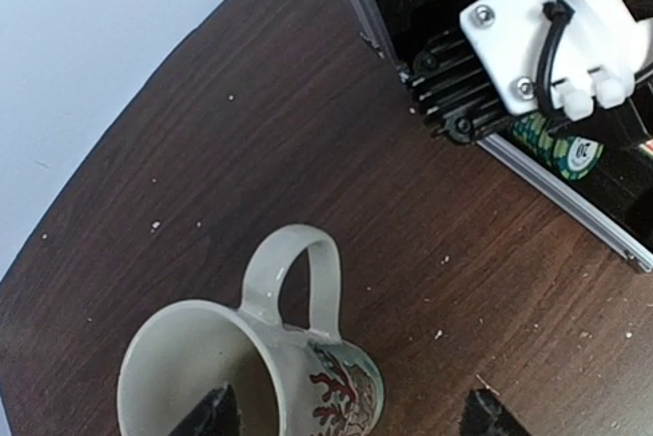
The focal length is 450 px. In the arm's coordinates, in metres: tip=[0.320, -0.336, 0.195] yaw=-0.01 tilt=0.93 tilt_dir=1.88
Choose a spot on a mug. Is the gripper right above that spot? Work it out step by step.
Mug: at (307, 387)
Where the gripper would land: (465, 389)
Error right in the image ≈ -0.044 m
Error up in the image ≈ 0.005 m
Image right, in the arm's axes = (cos(yaw), sin(yaw)) = (cos(-0.01), sin(-0.01)) = (1.000, -0.010)
Image up, in the arm's axes = (-sin(yaw), cos(yaw)) = (0.010, 1.000)
Move = error right × image right + error up × image up = -0.044 × (1.000, -0.010) + 0.005 × (0.010, 1.000) = (-0.044, 0.005) m
Goal = tip + move = (0.320, -0.336) + (-0.044, 0.005) = (0.276, -0.331) m
Distance to move = √((-0.044)² + 0.005²) = 0.044 m
Lined up (within 0.02 m)? 0.044 ≥ 0.02, so no
